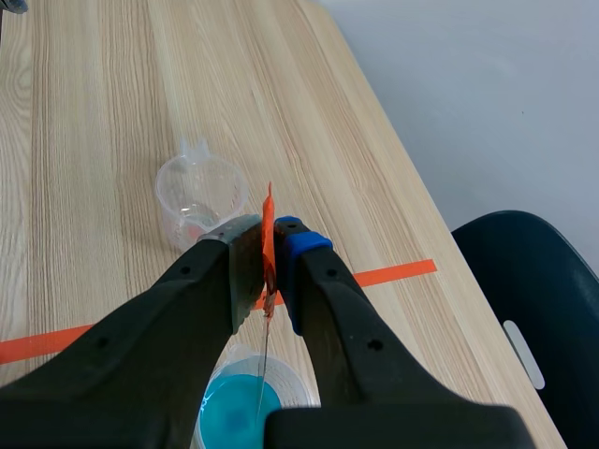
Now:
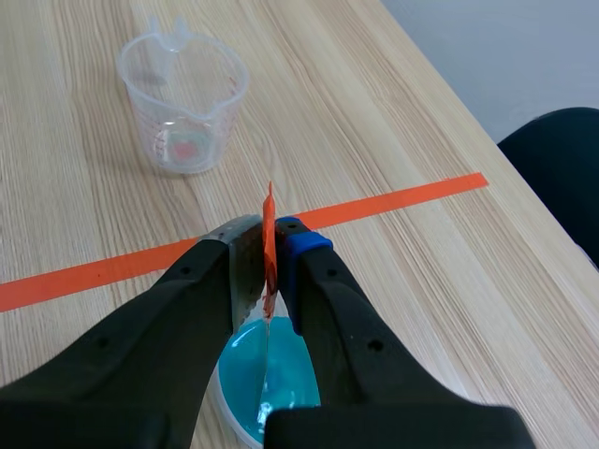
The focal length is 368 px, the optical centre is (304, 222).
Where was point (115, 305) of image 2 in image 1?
hidden
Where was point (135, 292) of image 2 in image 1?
hidden
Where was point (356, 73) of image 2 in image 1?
[341, 164]
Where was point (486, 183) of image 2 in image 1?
[435, 269]
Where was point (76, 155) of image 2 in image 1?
[115, 231]
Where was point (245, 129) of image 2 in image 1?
[244, 213]
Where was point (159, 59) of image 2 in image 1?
[184, 169]
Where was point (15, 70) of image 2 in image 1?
[77, 157]
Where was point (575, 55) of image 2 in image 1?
[545, 145]
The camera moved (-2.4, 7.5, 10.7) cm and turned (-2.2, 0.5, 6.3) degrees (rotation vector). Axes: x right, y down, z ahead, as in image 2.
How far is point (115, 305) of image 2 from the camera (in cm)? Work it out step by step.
In image 1: hidden, so can't triangulate
Estimated depth ~ 25.6 cm
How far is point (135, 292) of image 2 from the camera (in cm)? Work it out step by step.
In image 1: hidden, so can't triangulate
Estimated depth ~ 26.3 cm
